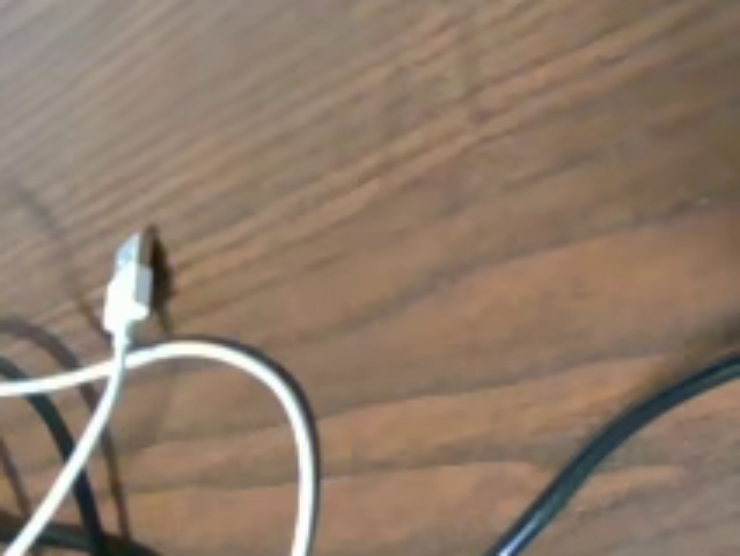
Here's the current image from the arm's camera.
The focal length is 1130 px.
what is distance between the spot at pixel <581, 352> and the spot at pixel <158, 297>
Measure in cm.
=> 13.4 centimeters
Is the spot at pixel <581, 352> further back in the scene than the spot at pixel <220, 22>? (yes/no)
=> no
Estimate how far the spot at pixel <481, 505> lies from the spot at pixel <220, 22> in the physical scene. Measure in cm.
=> 15.4 centimeters
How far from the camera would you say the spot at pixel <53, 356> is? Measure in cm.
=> 33.6 centimeters
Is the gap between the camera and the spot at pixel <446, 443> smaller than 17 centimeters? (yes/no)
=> no
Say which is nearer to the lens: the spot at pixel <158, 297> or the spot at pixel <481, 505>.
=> the spot at pixel <481, 505>
